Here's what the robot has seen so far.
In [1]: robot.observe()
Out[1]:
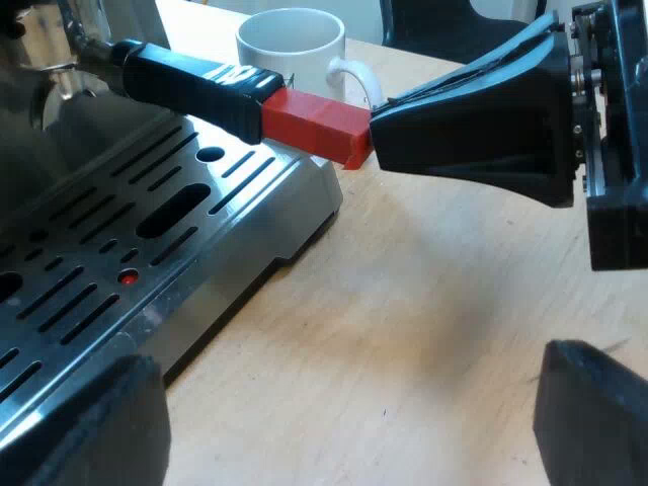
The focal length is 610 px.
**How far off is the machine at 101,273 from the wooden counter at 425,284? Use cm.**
19.4cm

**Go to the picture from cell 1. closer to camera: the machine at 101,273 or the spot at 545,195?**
the spot at 545,195

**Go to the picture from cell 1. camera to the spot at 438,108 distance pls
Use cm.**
22.2cm

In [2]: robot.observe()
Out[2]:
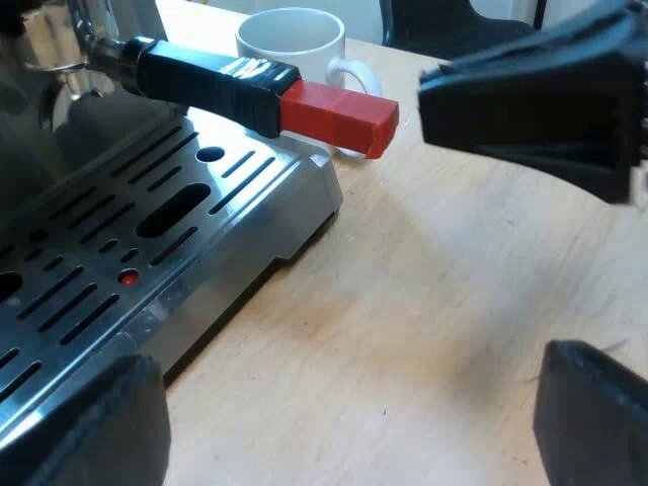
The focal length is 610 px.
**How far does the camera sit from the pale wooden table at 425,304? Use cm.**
38.1cm

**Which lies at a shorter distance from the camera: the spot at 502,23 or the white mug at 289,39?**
the white mug at 289,39

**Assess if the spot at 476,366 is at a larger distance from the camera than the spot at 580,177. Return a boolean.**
true

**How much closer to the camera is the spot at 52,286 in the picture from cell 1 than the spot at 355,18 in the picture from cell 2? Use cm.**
97.8cm

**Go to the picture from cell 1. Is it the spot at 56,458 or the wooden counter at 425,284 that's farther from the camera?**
the wooden counter at 425,284

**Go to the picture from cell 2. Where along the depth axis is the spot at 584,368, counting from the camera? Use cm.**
10.2cm

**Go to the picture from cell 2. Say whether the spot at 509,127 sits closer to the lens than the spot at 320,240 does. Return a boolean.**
true

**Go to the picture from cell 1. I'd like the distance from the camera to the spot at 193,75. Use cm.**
26.2cm

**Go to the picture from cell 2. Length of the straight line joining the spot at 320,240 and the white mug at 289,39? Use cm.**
17.8cm

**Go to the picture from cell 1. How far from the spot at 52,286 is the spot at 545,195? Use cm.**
24.4cm

